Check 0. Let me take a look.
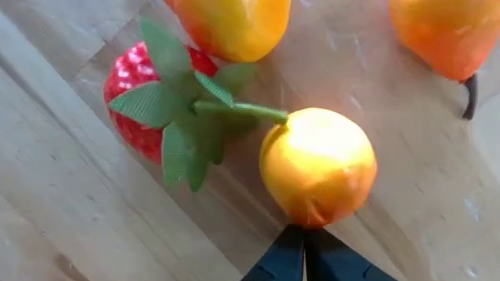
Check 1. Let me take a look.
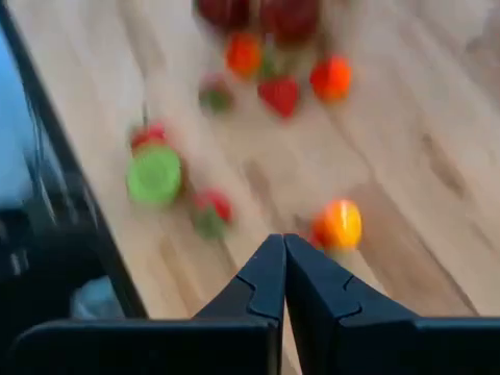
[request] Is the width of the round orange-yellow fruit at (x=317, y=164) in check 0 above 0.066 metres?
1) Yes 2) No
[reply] 2
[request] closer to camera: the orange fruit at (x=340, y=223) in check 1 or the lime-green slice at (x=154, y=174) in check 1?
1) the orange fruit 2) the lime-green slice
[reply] 1
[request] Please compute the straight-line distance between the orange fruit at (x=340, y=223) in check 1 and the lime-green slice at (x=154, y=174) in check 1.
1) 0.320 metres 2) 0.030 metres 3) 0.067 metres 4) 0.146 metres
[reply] 4
